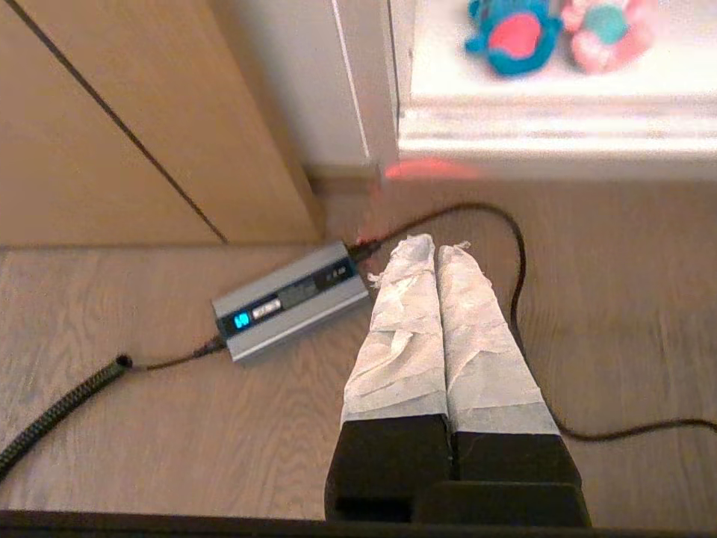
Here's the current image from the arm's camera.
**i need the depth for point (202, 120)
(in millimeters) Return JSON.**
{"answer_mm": 535}

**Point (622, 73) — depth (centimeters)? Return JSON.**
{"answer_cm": 78.4}

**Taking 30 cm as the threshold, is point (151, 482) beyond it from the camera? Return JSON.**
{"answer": true}

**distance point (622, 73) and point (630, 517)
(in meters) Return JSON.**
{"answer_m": 0.676}

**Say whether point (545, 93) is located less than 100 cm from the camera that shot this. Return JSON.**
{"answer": true}

